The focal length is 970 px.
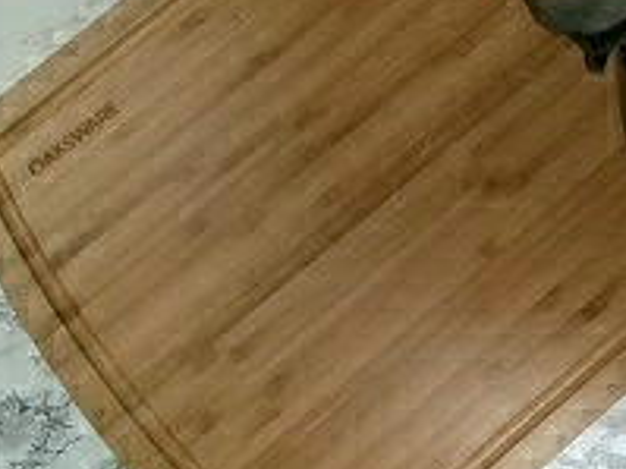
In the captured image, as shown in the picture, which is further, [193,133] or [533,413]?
[193,133]

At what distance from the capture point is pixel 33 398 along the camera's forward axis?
1.570 ft

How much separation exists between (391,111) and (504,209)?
0.071 m

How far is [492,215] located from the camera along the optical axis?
43.6cm

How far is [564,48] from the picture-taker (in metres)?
0.442

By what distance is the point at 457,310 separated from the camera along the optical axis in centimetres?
43.3

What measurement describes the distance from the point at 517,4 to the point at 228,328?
203 millimetres

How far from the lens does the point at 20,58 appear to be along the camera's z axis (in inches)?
19.81

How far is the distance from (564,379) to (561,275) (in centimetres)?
4.6

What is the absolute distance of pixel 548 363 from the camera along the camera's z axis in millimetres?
421

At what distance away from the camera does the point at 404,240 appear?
0.443 meters

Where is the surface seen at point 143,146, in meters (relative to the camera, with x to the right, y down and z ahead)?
(-0.080, -0.042, 0.479)

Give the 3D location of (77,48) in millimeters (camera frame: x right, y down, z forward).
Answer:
(-113, -91, 496)

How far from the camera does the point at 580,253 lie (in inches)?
16.74

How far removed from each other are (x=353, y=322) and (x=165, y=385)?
91 millimetres

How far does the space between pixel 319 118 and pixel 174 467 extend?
6.79 inches

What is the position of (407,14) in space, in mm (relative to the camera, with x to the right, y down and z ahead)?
(45, -105, 462)

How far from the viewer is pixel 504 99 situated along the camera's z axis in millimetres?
445

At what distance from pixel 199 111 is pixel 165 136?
2.0cm

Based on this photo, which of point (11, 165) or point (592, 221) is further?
point (11, 165)

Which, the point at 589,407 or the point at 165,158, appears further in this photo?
the point at 165,158
